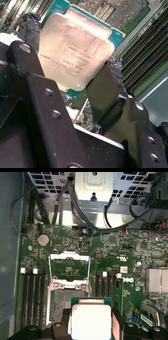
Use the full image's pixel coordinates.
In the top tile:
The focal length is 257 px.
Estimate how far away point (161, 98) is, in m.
0.25
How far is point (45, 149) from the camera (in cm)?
6.5
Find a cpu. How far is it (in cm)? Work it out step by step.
Position in the image: (77, 46)
Opposite edges: (40, 28), (101, 66)
Span in the image = sqrt((101 - 40)**2 + (66 - 28)**2) = 72 px
Real span ~ 4.2 cm
Distance from the camera = focal length * real span / span in the image = 257 * 4.2 / 72 = 15.0 cm
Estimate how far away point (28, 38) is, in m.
0.13
